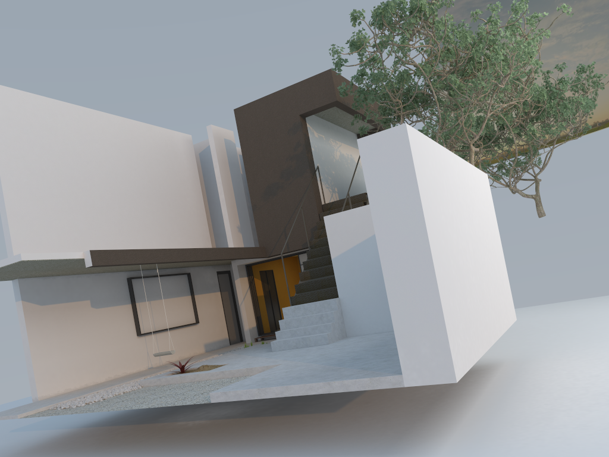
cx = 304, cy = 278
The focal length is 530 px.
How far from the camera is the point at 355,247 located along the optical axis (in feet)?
30.7

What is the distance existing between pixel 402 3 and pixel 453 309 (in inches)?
251

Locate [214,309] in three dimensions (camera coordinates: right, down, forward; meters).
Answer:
(-2.37, 0.83, 13.81)

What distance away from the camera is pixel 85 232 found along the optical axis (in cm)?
1072

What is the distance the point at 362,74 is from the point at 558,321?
6989 mm

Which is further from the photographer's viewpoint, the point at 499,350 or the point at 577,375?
the point at 499,350

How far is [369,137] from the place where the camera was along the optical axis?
4.88m

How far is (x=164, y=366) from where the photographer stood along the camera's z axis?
37.1 ft

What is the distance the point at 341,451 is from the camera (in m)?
5.39

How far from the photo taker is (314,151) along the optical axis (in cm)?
1251

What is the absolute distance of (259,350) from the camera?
10.2 m

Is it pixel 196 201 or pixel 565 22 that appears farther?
pixel 565 22

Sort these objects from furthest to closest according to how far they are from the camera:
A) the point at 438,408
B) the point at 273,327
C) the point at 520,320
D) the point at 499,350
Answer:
the point at 273,327, the point at 520,320, the point at 499,350, the point at 438,408

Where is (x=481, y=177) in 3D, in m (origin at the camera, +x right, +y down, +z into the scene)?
(2.64, -1.51, 7.82)

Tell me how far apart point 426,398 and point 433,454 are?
2.23 metres

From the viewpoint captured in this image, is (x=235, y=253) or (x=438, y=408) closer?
(x=438, y=408)

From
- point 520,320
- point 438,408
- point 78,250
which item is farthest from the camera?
point 520,320

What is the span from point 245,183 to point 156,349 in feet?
21.3

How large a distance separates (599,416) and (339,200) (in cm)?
798

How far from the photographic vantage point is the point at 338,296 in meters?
9.79

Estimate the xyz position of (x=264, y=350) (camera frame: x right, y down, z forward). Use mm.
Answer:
(-763, 1379, 9978)

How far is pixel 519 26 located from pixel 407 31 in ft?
9.88

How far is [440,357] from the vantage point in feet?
15.4
